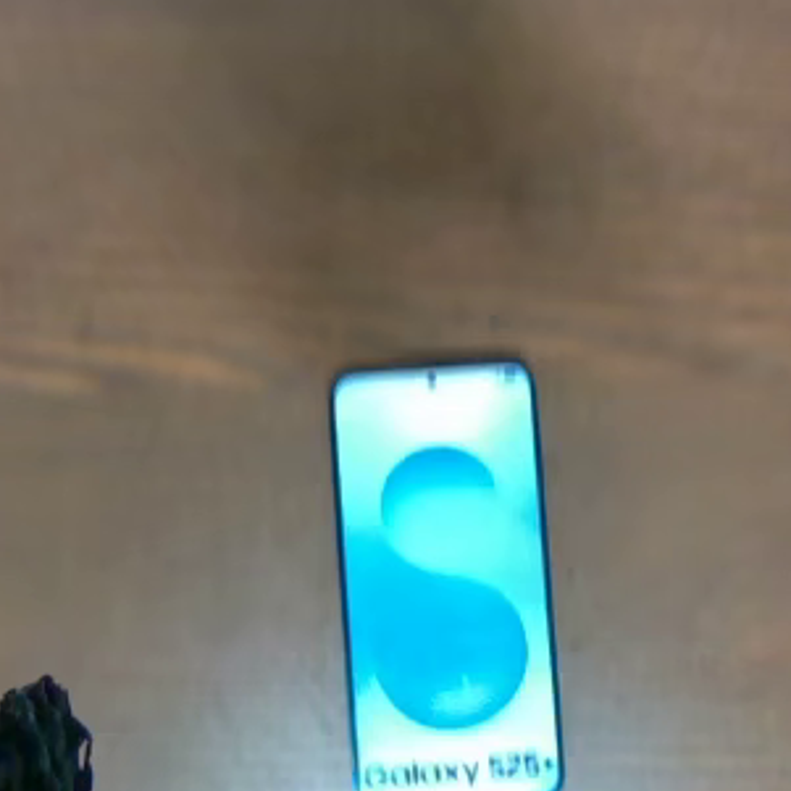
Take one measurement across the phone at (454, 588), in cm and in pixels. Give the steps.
Actual size ≈ 7.4 cm
Edges: (342, 596), (546, 582)
Size in the image = sqrt((546 - 342)^2 + (596 - 582)^2) = 204 px
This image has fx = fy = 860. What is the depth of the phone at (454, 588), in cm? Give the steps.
Distance from the camera = focal length * actual size / size in the image = 860 * 7.4 / 204 = 31.2 cm
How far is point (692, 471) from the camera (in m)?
0.324
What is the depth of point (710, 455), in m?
0.325
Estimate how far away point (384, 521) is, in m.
0.308
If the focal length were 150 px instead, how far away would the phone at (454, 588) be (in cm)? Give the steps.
Distance from the camera = focal length * actual size / size in the image = 150 * 7.4 / 204 = 5.4 cm
